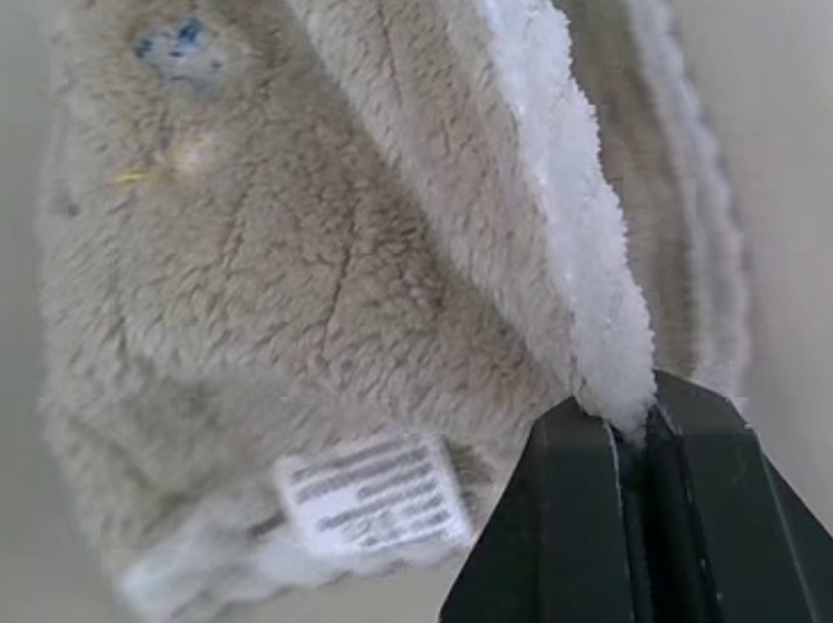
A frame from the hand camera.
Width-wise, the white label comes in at 0.9 inches.
